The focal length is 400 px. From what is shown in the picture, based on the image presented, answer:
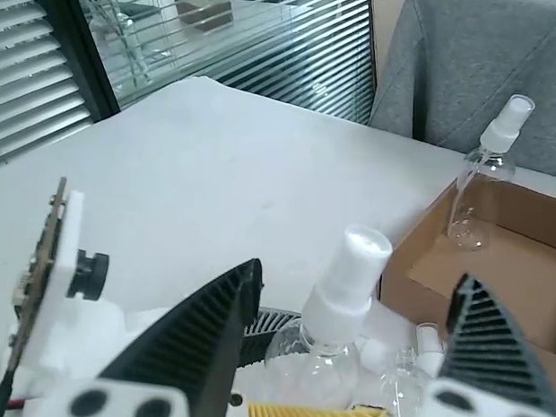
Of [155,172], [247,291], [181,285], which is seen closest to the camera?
[247,291]

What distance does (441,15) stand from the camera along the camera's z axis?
46.9 centimetres

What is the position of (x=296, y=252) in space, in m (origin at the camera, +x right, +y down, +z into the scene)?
(0.020, 0.047, 0.435)

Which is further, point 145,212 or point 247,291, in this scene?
point 145,212

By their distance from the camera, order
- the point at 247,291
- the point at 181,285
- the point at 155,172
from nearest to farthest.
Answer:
the point at 247,291, the point at 181,285, the point at 155,172

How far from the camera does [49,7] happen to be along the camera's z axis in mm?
655

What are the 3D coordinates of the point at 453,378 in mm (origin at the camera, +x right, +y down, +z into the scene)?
(34, 33, 77)

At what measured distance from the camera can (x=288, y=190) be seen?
52.1cm

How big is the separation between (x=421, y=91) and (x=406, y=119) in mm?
52

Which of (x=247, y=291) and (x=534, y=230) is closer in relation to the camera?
(x=247, y=291)

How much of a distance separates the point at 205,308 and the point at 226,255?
0.338 meters

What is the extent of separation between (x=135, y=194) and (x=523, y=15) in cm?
49.4

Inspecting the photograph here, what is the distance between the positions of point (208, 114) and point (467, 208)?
0.448 meters

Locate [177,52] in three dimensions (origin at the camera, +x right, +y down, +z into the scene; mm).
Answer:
(-224, -347, 908)

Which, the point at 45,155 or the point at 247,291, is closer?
the point at 247,291

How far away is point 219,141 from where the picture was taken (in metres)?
0.623

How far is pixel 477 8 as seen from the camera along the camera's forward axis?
442 mm

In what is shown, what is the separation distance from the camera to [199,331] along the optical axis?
3.77 inches

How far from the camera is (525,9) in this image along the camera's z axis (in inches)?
16.32

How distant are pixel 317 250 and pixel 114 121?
18.04 inches

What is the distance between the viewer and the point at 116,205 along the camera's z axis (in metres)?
0.523

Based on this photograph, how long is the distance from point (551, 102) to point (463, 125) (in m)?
0.105

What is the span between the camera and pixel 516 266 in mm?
410
